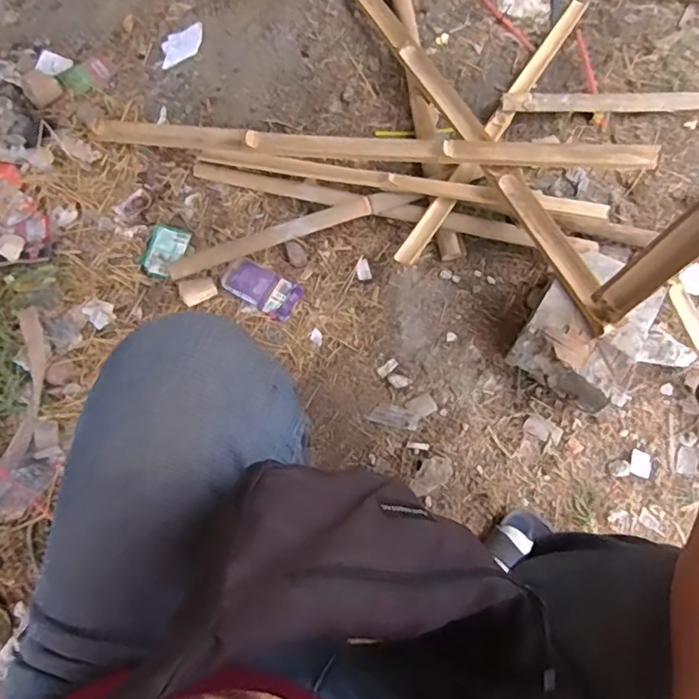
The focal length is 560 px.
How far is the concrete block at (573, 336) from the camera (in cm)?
82.1
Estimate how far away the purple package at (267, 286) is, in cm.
93.2
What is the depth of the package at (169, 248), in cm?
95.4
